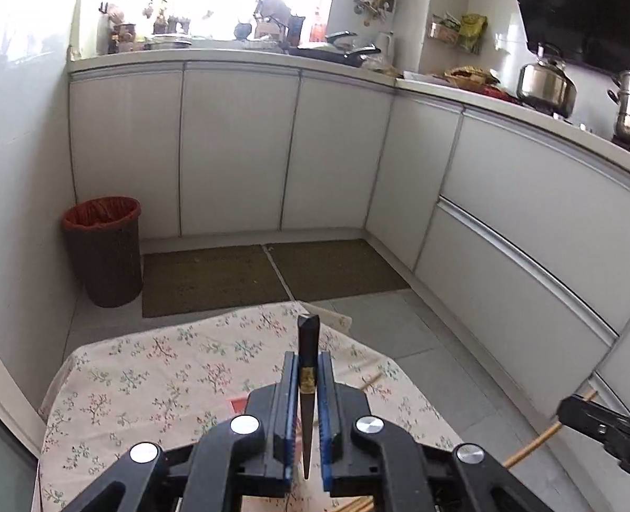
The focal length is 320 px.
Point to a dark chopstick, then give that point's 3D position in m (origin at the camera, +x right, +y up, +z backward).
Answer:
(308, 359), at (-0.003, -0.042, -0.128)

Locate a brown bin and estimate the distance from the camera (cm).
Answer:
(104, 249), 79.5 cm

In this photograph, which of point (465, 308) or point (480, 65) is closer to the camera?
point (465, 308)

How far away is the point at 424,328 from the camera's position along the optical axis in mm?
1070

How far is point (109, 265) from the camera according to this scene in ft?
2.724

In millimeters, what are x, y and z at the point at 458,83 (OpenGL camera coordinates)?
(639, 783, -1204)

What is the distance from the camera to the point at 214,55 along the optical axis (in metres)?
0.872

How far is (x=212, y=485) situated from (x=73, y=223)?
1.061 meters

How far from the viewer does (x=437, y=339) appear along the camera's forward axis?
1029 millimetres

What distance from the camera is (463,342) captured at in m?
1.017

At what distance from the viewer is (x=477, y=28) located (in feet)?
3.955

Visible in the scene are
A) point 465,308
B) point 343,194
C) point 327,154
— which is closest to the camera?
point 465,308

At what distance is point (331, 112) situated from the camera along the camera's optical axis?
114.7 centimetres

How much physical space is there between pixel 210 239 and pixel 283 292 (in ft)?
1.273

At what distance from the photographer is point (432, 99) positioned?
100.4cm

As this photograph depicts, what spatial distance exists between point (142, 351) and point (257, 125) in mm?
868

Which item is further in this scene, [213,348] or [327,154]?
[327,154]

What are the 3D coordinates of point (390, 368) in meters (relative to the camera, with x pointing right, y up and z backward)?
(0.136, -0.200, -0.545)

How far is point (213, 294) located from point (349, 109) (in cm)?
84.8
